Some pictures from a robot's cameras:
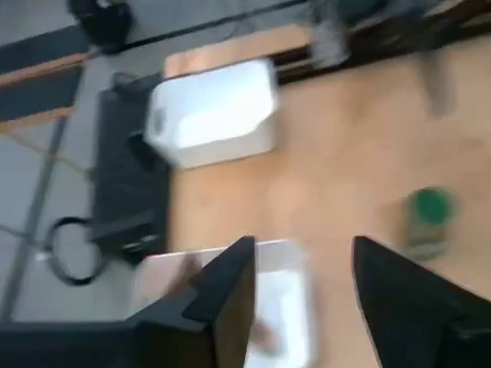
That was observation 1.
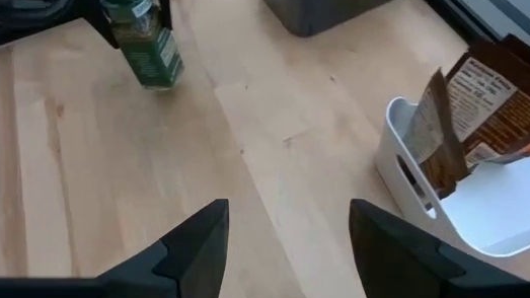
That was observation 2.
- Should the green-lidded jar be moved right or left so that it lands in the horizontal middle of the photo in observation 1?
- left
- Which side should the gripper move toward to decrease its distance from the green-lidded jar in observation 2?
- left
